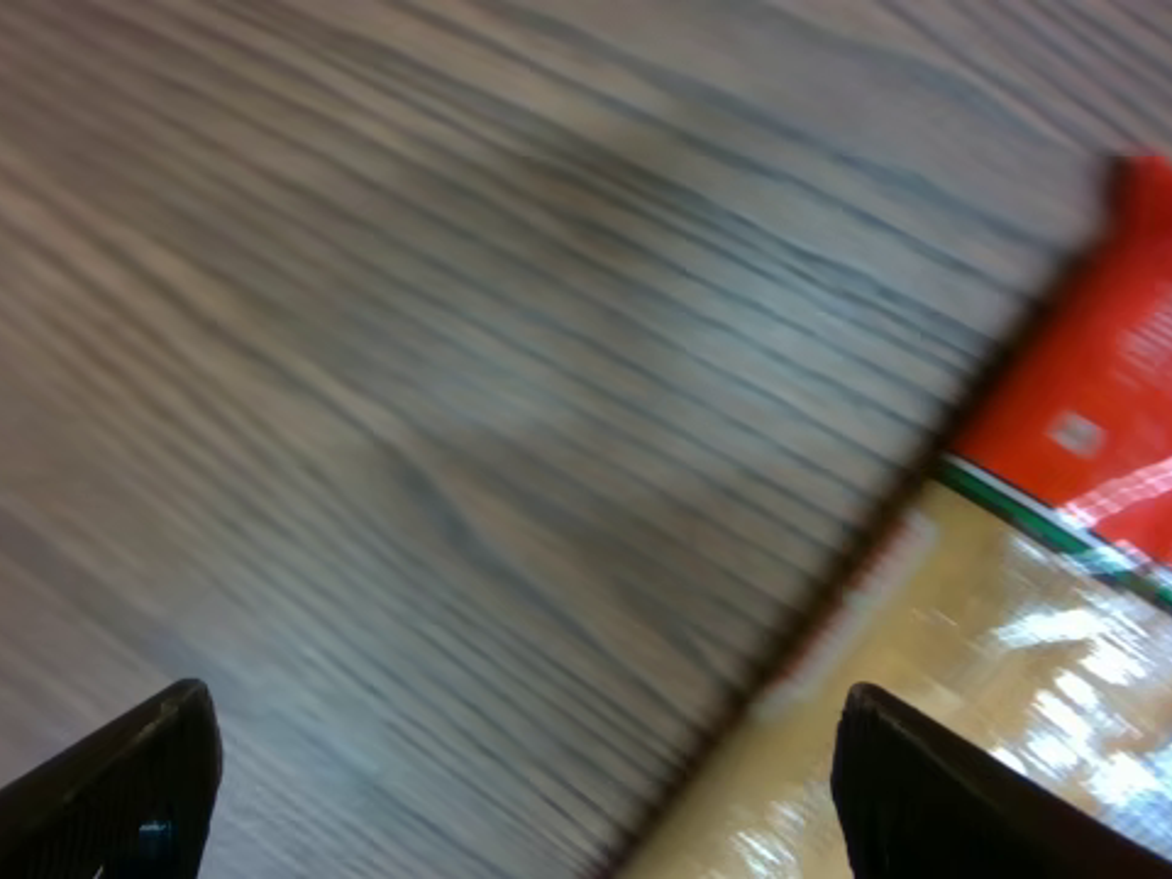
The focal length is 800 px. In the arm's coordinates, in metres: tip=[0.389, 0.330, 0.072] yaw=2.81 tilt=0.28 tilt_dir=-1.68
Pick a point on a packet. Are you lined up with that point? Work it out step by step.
Packet: pixel (1075, 606)
Spot straight below the gripper: (547, 546)
Error right in the picture ≈ 0.108 m
Error up in the picture ≈ -0.009 m
Picture right, in the arm's axes = (cos(yaw), sin(yaw)) = (cos(2.81), sin(2.81)) = (-0.946, 0.326)
Picture up, in the arm's axes = (-sin(yaw), cos(yaw)) = (-0.326, -0.946)
Move = error right × picture right + error up × picture up = 0.108 × (-0.946, 0.326) + (-0.009) × (-0.326, -0.946) = (-0.099, 0.044) m
New position = tip + move = (0.389, 0.330) + (-0.099, 0.044) = (0.290, 0.374) m
Distance to move = √((-0.099)² + 0.044²) = 0.108 m
Lined up (within 0.02 m)? 0.108 ≥ 0.02, so no
